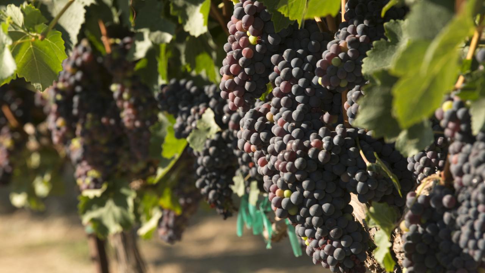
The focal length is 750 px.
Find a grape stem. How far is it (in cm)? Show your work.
Location: (344, 110)
Endpoints: (343, 90), (346, 127)
Size in pixels = sqrt((346 - 343)^2 + (127 - 90)^2) = 37 px
Physical size ≈ 4.0 cm
Depth = focal length * physical size / size in pixels = 750 * 4.0 / 37 = 81.1 cm
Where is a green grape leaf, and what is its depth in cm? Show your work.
Location: (166, 146)
Endpoints: (157, 182), (168, 114)
Size in pixels = sqrt((168 - 157)^2 + (182 - 114)^2) = 69 px
Physical size ≈ 9.8 cm
Depth = focal length * physical size / size in pixels = 750 * 9.8 / 69 = 106.5 cm
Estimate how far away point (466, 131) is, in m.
0.705
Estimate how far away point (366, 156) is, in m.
0.798
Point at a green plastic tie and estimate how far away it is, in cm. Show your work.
Location: (293, 239)
Endpoints: (287, 219), (299, 256)
Size in pixels = sqrt((299 - 287)^2 + (256 - 219)^2) = 39 px
Physical size ≈ 5.3 cm
Depth = focal length * physical size / size in pixels = 750 * 5.3 / 39 = 101.9 cm
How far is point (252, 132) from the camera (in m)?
0.828
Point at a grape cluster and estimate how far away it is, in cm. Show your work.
Location: (101, 115)
Endpoints: (85, 40), (113, 176)
Size in pixels = sqrt((113 - 85)^2 + (176 - 40)^2) = 139 px
Physical size ≈ 22.6 cm
Depth = focal length * physical size / size in pixels = 750 * 22.6 / 139 = 121.9 cm
